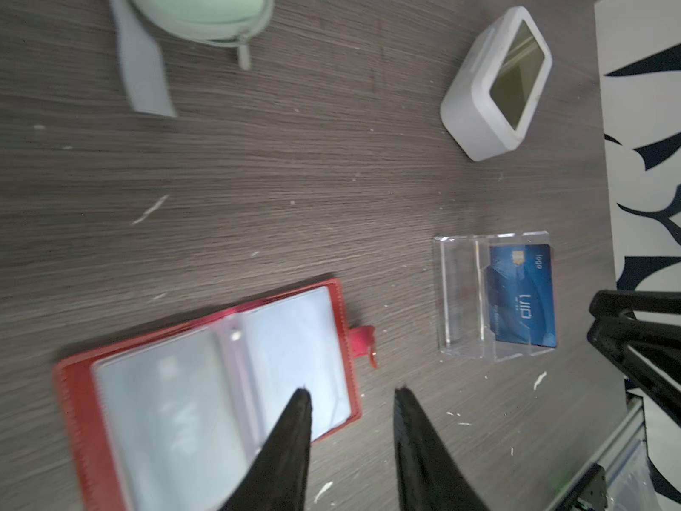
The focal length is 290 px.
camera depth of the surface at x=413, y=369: 25 cm
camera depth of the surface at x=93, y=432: 14 cm
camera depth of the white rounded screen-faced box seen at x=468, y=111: 25 cm
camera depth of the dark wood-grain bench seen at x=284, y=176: 20 cm
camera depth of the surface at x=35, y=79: 13 cm
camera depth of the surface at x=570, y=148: 43 cm
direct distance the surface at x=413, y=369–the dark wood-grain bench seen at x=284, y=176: 19 cm
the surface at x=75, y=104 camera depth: 14 cm
